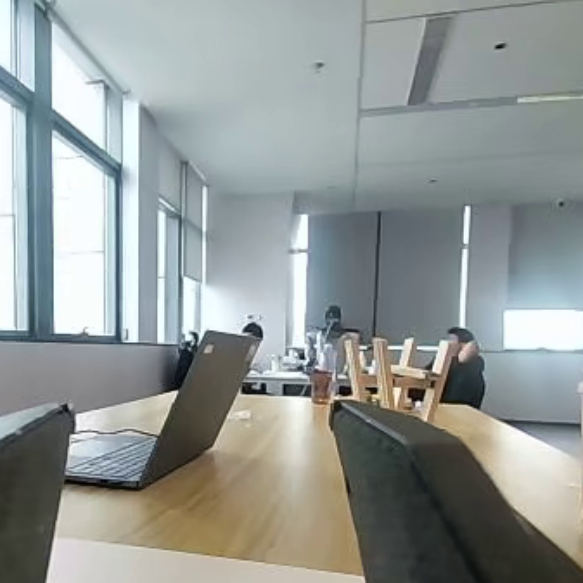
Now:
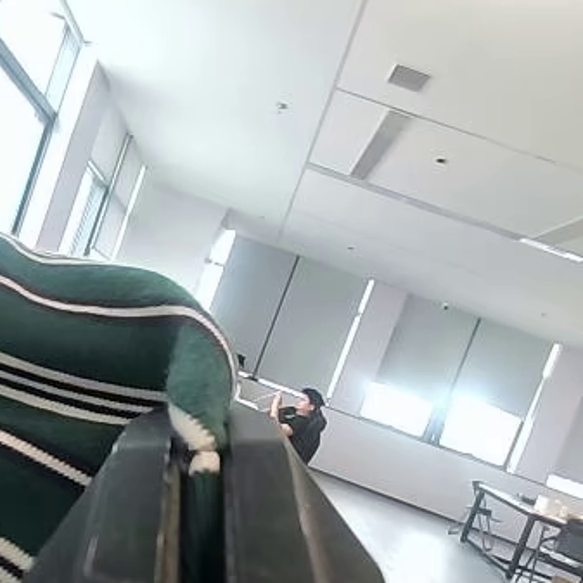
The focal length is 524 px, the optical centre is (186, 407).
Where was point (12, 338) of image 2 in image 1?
moved
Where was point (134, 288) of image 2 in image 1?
moved
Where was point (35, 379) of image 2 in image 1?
out of view
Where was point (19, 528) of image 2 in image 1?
moved
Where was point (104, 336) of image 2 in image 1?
moved
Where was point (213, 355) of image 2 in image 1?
moved
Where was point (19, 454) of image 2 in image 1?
out of view
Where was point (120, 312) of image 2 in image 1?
out of view
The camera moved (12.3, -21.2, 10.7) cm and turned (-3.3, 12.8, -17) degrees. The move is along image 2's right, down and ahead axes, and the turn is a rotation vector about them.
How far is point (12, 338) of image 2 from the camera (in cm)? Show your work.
In image 1: it moved, so can't triangulate
Estimated depth ≈ 11.4 cm
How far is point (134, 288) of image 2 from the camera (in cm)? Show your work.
In image 1: it moved, so can't triangulate
Estimated depth ≈ 10.6 cm
